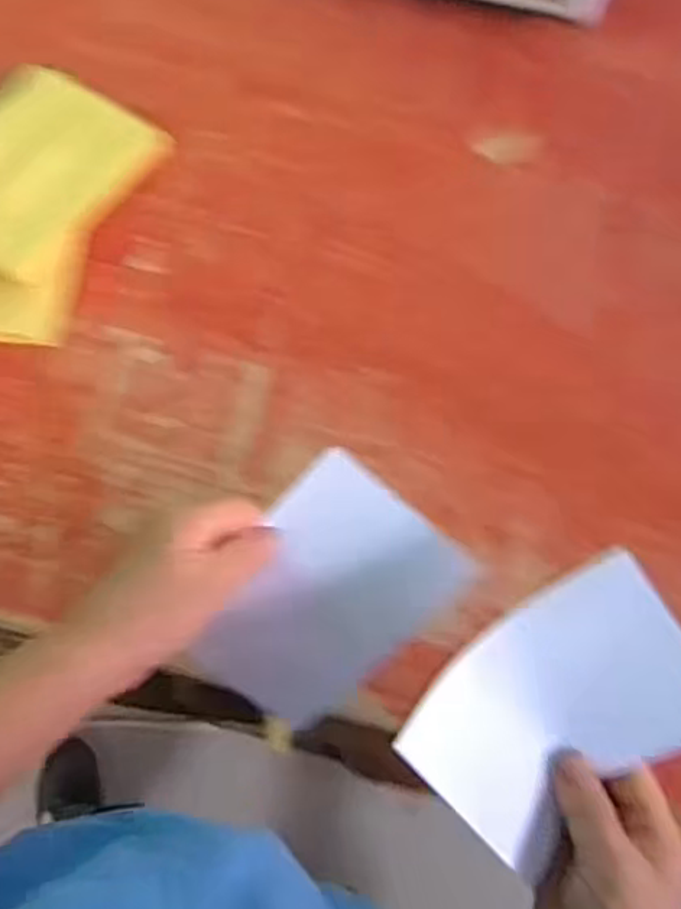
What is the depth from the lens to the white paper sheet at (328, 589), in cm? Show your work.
Edge pixels: (410, 505), (246, 700)
Physical span across the view ~ 14.5 cm
Span in the image = sqrt((410 - 246)**2 + (700 - 505)**2) = 255 px
Focal length ~ 880 px
Depth = focal length * physical span / span in the image = 880 * 14.5 / 255 = 50.0 cm
